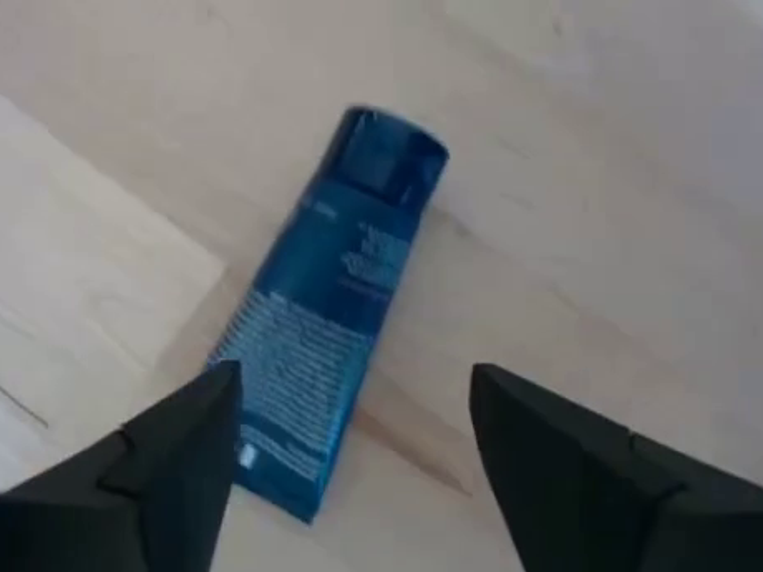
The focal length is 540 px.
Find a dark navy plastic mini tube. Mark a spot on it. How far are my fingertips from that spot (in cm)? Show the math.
Where the fingertips would meet: pixel (362, 387), depth ≈ 10.9 cm
Dark navy plastic mini tube: pixel (307, 320), depth ≈ 13.2 cm
Forward = object depth - fingertip depth = 13.2 - 10.9 = 2.3 cm
Right of the fingertips ≈ -1.1 cm
Down from the fingertips ≈ -1.2 cm
Total distance = √(forward² + right² + down²) = √(2.3² + (-1.1)² + (-1.2)²) = 2.8 cm
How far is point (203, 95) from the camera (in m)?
0.154
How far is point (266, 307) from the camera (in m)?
0.135
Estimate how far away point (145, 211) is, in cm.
15.3
